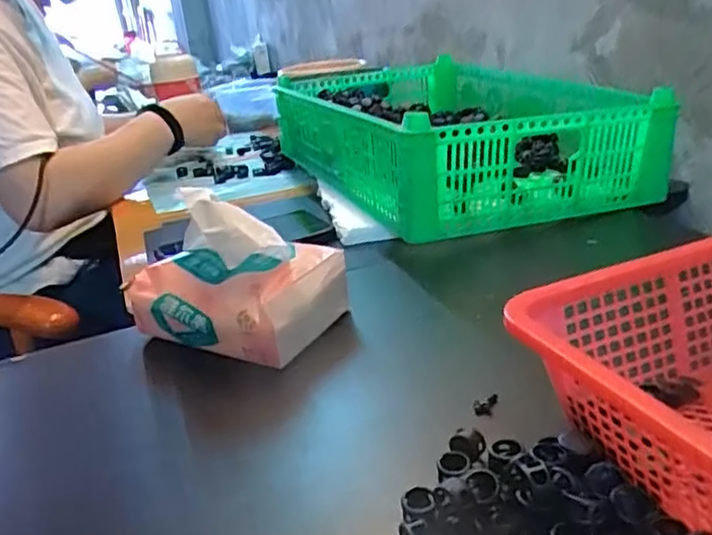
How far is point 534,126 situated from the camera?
22.51 inches

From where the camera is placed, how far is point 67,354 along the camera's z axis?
1.616ft

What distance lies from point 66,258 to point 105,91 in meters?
0.73

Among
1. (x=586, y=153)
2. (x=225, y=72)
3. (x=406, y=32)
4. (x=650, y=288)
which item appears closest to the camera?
(x=650, y=288)

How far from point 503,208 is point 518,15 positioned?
18.66 inches

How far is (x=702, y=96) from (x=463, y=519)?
0.58 meters

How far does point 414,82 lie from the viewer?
1005 mm

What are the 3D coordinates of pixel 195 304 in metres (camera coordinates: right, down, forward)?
(-0.112, 0.026, 0.447)

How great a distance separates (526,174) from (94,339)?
0.46 metres

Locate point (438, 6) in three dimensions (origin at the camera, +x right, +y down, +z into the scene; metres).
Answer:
(0.144, -0.452, 1.118)

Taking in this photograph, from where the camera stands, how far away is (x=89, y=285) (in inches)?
36.15

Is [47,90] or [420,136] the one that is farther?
[47,90]

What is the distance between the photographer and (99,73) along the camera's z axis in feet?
5.51

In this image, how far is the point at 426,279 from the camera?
0.60 metres

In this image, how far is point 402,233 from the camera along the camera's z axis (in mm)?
606

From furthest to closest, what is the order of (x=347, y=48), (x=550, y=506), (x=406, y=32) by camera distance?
(x=347, y=48)
(x=406, y=32)
(x=550, y=506)

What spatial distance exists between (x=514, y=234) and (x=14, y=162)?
556 mm

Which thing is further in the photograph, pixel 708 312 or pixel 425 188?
pixel 425 188

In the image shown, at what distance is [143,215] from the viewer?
81.5 cm

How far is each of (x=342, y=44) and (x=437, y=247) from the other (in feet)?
4.61

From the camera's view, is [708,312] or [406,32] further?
[406,32]

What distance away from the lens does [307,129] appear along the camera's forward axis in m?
0.82

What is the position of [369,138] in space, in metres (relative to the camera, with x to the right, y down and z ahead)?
(0.014, -0.126, 0.632)
